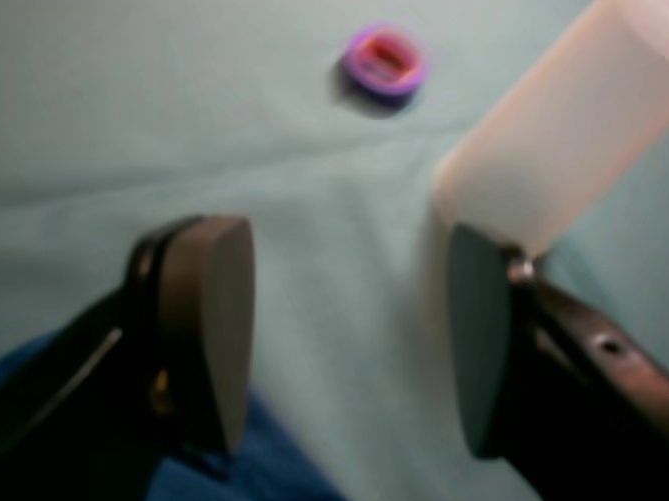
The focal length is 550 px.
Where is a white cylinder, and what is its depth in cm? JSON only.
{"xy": [653, 41], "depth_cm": 22.1}
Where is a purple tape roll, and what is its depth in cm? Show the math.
Position in the image: (382, 61)
Opposite edges: (352, 40), (418, 88)
Size in pixels = √((418 - 352)² + (88 - 40)²) = 82 px
True size ≈ 4.8 cm
Distance = focal length × true size / size in pixels = 550 × 4.8 / 82 = 32.2 cm
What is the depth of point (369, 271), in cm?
27.2
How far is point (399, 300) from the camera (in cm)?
27.0
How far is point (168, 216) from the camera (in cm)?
24.5
